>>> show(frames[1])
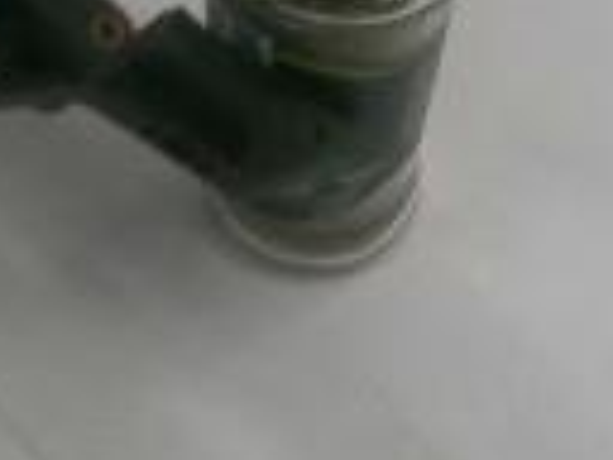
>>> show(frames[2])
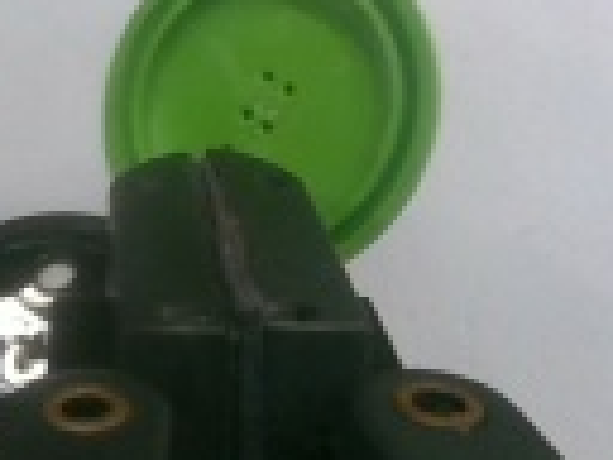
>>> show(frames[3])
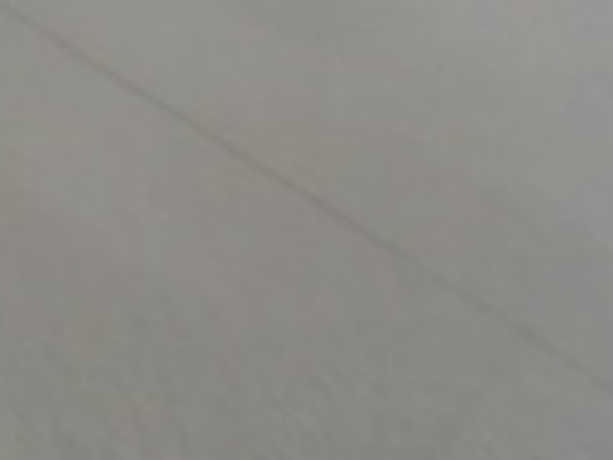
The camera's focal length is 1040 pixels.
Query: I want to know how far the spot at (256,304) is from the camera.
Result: 21.2 centimetres
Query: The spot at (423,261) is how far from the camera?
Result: 21.9 centimetres
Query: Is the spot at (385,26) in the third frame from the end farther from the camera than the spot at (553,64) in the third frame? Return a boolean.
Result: False
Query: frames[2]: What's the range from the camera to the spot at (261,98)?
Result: 12.3 centimetres
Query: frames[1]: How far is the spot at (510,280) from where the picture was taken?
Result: 20.6 centimetres
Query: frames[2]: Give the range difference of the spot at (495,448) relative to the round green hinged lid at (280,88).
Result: -4.1 centimetres
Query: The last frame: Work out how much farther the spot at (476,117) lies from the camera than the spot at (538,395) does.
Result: 3.4 centimetres
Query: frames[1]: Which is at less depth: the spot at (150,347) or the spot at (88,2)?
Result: The spot at (88,2)
